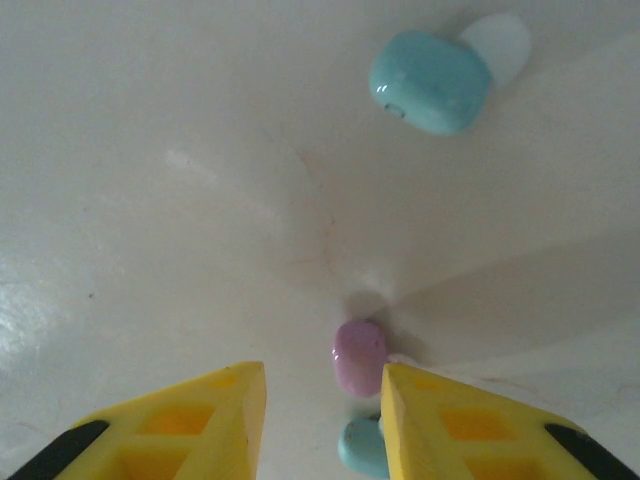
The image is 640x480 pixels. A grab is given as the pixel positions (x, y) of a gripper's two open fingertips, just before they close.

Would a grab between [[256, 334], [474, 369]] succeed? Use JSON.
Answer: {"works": true}

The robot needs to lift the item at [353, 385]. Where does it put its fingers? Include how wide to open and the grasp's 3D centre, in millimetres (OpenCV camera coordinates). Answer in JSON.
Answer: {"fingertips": [[296, 341], [425, 365]], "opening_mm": 37, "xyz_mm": [12, 32, 111]}

